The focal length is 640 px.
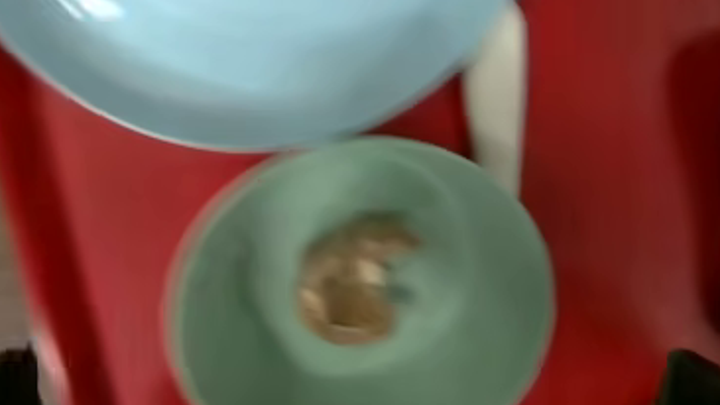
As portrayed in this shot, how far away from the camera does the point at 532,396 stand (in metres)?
0.277

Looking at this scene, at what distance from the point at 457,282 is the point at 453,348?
0.084 feet

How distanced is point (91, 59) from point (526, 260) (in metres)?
0.159

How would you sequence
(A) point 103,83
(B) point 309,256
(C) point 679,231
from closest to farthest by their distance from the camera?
1. (A) point 103,83
2. (B) point 309,256
3. (C) point 679,231

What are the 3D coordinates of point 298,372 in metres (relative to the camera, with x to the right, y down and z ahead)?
(-0.023, 0.063, 0.245)

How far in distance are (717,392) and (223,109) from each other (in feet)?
0.547

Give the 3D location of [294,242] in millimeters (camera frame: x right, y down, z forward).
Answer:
(-24, 14, 236)

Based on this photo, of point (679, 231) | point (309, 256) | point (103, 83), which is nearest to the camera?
point (103, 83)

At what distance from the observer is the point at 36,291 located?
224 millimetres

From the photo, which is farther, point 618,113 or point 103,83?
point 618,113

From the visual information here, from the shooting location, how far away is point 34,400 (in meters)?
0.097

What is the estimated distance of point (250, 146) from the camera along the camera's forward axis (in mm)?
205

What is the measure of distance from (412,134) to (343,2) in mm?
53

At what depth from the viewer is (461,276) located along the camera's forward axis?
0.827 feet

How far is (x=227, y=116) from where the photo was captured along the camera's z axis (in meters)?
0.210

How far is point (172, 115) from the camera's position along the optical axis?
0.205 meters

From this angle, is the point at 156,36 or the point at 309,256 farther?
the point at 309,256

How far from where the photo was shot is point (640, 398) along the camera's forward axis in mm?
285

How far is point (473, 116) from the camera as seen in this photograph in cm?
22.8

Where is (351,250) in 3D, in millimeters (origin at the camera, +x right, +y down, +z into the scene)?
(-3, 16, 222)

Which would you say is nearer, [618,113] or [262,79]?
[262,79]

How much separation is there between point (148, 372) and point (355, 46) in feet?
0.490

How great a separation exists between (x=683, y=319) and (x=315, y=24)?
7.73 inches
